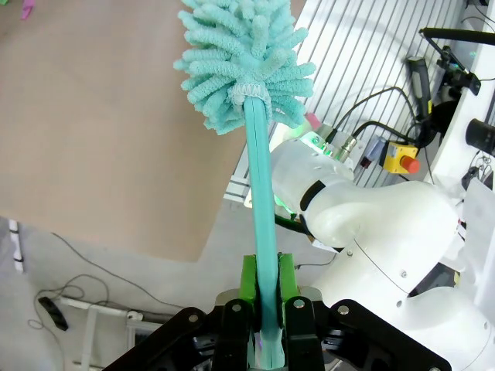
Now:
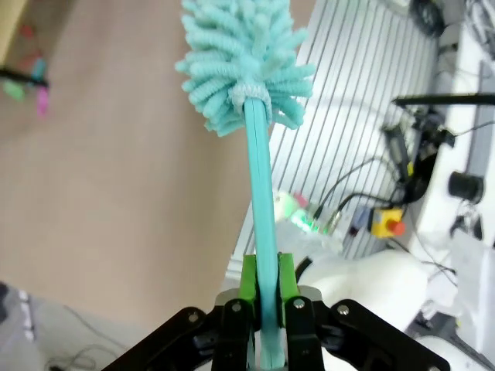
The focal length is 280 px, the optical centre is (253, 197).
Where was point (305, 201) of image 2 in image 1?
[318, 121]
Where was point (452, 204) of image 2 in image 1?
[468, 153]
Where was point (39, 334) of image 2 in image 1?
[29, 265]
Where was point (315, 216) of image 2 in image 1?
[328, 141]
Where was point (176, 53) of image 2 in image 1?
out of view
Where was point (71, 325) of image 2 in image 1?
[62, 255]
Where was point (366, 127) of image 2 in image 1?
[388, 55]
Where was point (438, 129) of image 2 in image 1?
[465, 71]
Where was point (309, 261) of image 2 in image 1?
[320, 186]
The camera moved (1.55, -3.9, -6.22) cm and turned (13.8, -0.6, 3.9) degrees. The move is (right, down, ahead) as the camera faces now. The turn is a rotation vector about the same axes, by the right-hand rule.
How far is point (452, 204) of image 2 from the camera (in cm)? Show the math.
Same point in image 1: (468, 153)
Lens distortion: too large to triangulate
Depth by eye ≈ 71.8 cm
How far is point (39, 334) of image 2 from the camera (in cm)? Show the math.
Same point in image 1: (29, 265)
Lens distortion: too large to triangulate
Depth by eye ≈ 130.9 cm
